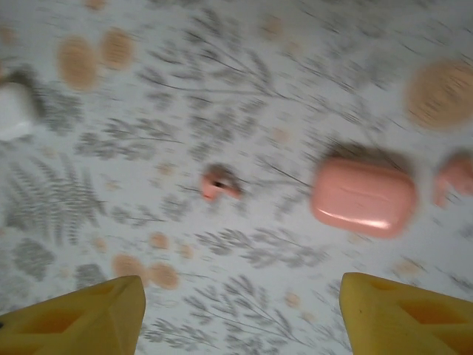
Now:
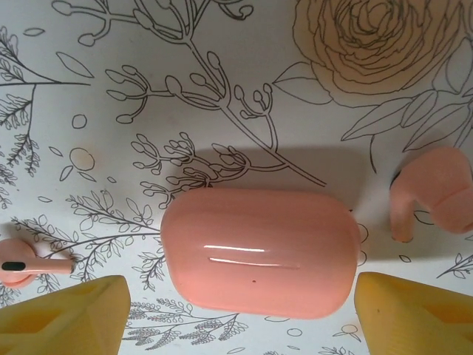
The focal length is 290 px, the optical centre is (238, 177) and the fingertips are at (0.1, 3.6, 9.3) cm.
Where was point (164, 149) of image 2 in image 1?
[323, 138]
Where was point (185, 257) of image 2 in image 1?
[327, 187]
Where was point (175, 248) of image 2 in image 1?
[323, 182]
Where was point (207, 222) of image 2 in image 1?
[345, 171]
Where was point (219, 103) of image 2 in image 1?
[359, 120]
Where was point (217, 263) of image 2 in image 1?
[343, 191]
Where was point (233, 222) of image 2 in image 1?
[358, 172]
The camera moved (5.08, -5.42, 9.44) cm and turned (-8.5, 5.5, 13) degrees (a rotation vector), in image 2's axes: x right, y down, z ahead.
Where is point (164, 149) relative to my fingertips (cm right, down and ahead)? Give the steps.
Match in image 1: (323, 138)
Lens distortion: small
Corrected for the turn = (323, 138) rotated by (8.5, -5.5, -13) degrees = (280, 79)
Shift in x = 280 - 164 = 116 px
Pixels from centre = 280 - 238 = 42 px
Depth = (focal length × move right - pixels from centre × move ahead) / shift = (290 × 5.08 - 42 × 9.44) / 116 = (1473.2 - 396.48) / 116 = 1076.72 / 116 = 9.3 cm
Right of the camera = (x - centre x) × depth / focal length = (164 - 238) × 9.3 / 290 = -2.4 cm
Down from the camera = (y - centre y) × depth / focal length = (149 - 177) × 9.3 / 290 = -0.9 cm
From the fingertips = (right, down, depth) - fingertips = (-2.4, -0.9, 9.3) - (0.1, 3.6, 9.3) = (-2.5, -4.5, 0.0) cm
Between the fingers? no
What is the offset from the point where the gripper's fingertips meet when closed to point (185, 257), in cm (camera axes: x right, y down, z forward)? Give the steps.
Match in image 1: (327, 187)
Lens distortion: small
Corrected for the turn = (327, 187) rotated by (8.5, -5.5, -13) degrees = (293, 127)
Shift in y = 127 - 257 = -130 px
Pixels from centre = 127 - 177 = -50 px
Depth = (focal length × move down - pixels from centre × move ahead) / shift = (290 × (-5.42) - (-50) × 9.44) / (-130) = (-1571.8 - (-472)) / (-130) = -1099.8 / (-130) = 8.5 cm
Right of the camera = (x - centre x) × depth / focal length = (185 - 238) × 8.5 / 290 = -1.6 cm
Down from the camera = (y - centre y) × depth / focal length = (257 - 177) × 8.5 / 290 = 2.3 cm
From the fingertips = (right, down, depth) - fingertips = (-1.6, 2.3, 8.5) - (0.1, 3.6, 9.3) = (-1.7, -1.3, -0.8) cm
Between the fingers? maybe
